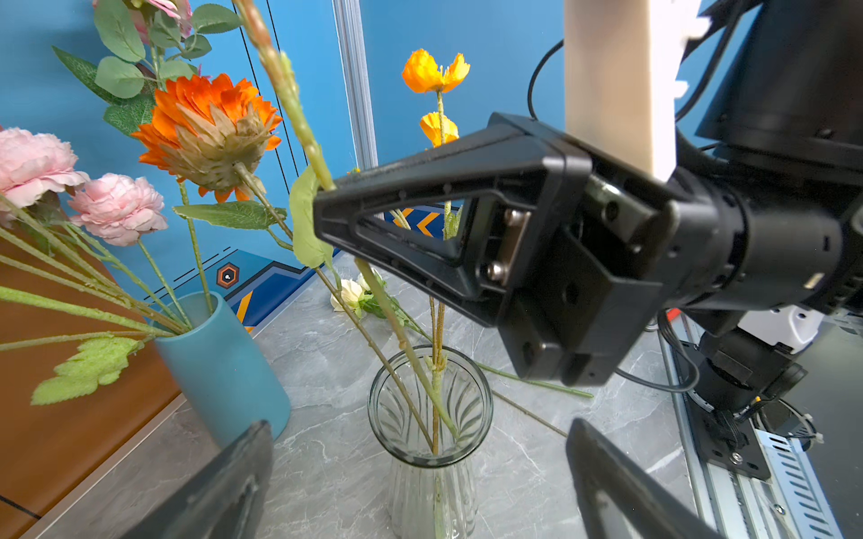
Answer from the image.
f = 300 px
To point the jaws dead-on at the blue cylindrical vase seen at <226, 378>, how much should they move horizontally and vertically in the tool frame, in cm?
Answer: 21.8 centimetres to the left, 17.7 centimetres down
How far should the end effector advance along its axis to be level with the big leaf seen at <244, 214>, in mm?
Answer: 155 millimetres
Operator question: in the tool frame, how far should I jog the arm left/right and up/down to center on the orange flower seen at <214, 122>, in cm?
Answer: 13.2 centimetres to the left, 7.7 centimetres up
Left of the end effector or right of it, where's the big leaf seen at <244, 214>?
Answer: Left
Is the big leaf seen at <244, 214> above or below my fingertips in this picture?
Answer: Above
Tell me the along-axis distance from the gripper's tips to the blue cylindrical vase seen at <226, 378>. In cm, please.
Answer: 19.5 centimetres
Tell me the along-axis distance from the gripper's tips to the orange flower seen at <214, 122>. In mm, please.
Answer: 155 millimetres
